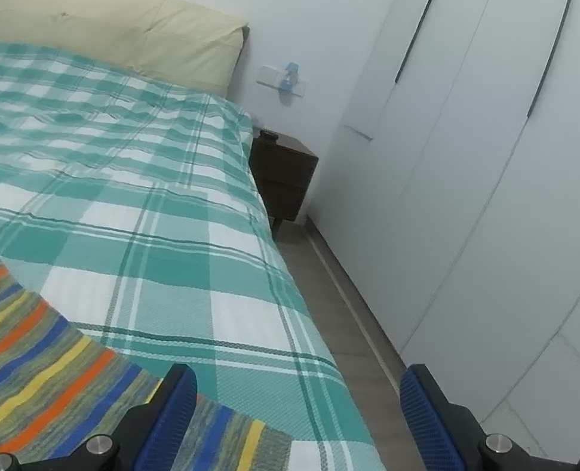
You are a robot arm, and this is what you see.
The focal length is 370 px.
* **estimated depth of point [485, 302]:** 83.8 centimetres
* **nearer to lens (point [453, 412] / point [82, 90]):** point [453, 412]
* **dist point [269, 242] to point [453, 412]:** 49.0 centimetres
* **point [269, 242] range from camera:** 56.5 centimetres
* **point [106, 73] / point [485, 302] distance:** 146.6 centimetres
